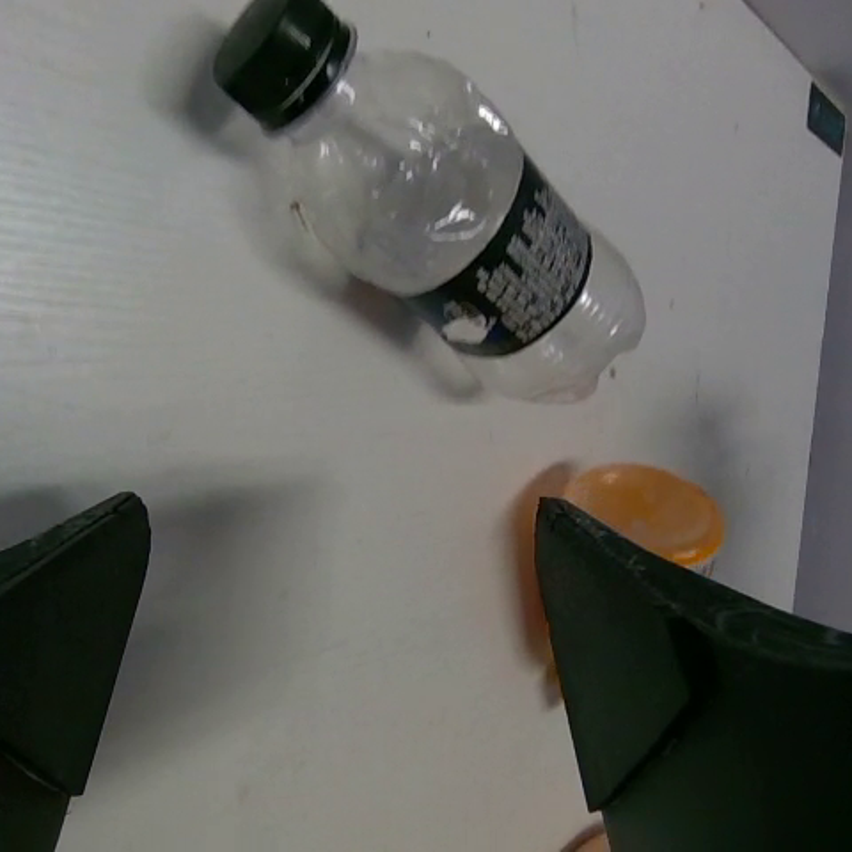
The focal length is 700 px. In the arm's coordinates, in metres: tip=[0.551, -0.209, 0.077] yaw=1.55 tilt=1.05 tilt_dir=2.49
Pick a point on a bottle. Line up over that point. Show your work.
Bottle: at (418, 187)
Where the gripper would land: (192, 479)
Offset right in the image ≈ 0.033 m
Offset up in the image ≈ 0.075 m
Image right, in the arm's axes = (cos(yaw), sin(yaw)) = (cos(1.55), sin(1.55)) = (0.021, 1.000)
Image up, in the arm's axes = (-sin(yaw), cos(yaw)) = (-1.000, 0.021)
Move = offset right × image right + offset up × image up = 0.033 × (0.021, 1.000) + 0.075 × (-1.000, 0.021) = (-0.074, 0.035) m
New position = tip + move = (0.551, -0.209) + (-0.074, 0.035) = (0.477, -0.174) m
Length of the move = √((-0.074)² + 0.035²) = 0.082 m
Lined up before moving (within 0.02 m)? 0.082 ≥ 0.02, so no
